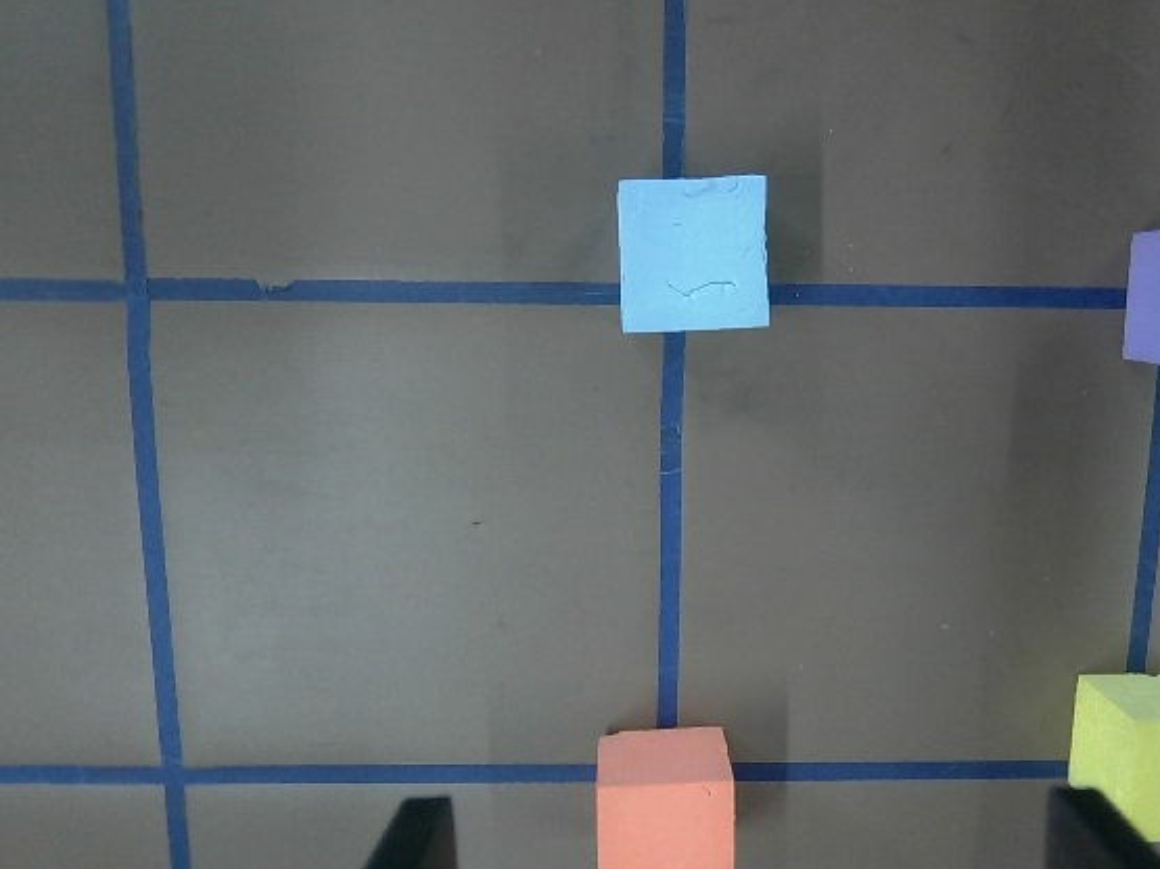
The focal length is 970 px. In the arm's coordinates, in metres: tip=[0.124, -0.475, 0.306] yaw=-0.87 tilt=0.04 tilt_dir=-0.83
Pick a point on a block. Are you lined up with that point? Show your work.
Block: at (665, 778)
Where the gripper would land: (676, 514)
Gap right in the image ≈ -0.008 m
Gap up in the image ≈ -0.111 m
Image right, in the arm's axes = (cos(yaw), sin(yaw)) = (cos(-0.87), sin(-0.87)) = (0.645, -0.764)
Image up, in the arm's axes = (-sin(yaw), cos(yaw)) = (0.764, 0.645)
Move = gap right · image right + gap up · image up = -0.008 · (0.645, -0.764) + (-0.111) · (0.764, 0.645) = (-0.090, -0.065) m
New position = tip + move = (0.124, -0.475) + (-0.090, -0.065) = (0.034, -0.540) m
Length of the move = √((-0.090)² + (-0.065)²) = 0.111 m
Lined up (within 0.02 m)? 0.111 ≥ 0.02, so no
